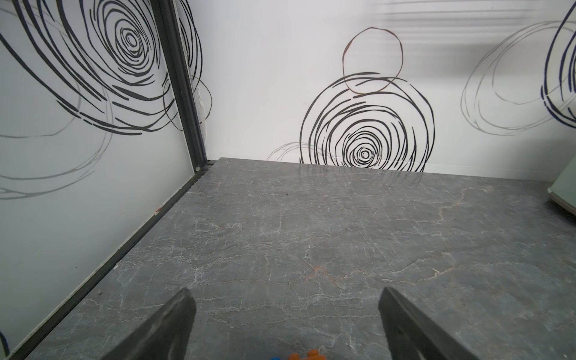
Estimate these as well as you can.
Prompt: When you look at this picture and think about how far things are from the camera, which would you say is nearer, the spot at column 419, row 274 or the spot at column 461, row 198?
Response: That's the spot at column 419, row 274.

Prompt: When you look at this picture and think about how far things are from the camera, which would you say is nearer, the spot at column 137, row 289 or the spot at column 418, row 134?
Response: That's the spot at column 137, row 289.

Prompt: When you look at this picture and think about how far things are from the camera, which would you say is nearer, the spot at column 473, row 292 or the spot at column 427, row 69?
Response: That's the spot at column 473, row 292.

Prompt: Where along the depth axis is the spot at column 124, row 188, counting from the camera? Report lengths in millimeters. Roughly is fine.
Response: It's 359 mm away.

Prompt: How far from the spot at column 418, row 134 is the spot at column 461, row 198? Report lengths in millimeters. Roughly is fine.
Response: My estimate is 160 mm.

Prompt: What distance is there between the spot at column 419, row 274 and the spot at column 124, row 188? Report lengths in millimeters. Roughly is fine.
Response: They're about 477 mm apart.

